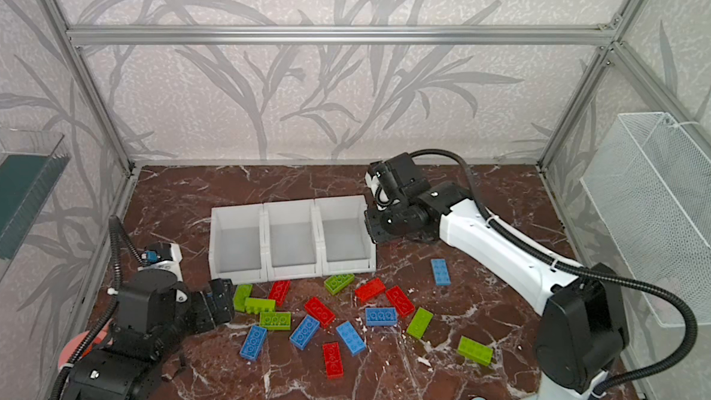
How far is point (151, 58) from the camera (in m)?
1.02
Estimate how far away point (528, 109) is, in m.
1.15
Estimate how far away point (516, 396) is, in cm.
83.8
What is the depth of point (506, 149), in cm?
125.5
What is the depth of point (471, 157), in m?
1.27
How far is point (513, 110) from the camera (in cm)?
115.0
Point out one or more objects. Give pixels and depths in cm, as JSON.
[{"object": "green lego hollow up", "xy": [269, 321], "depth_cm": 91.9}, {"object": "blue lego studs up", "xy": [352, 341], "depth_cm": 89.3}, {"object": "green lego near bins", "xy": [337, 283], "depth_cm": 97.3}, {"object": "blue lego", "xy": [253, 345], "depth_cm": 88.3}]
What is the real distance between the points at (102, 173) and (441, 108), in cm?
90.2
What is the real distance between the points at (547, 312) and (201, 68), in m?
0.89
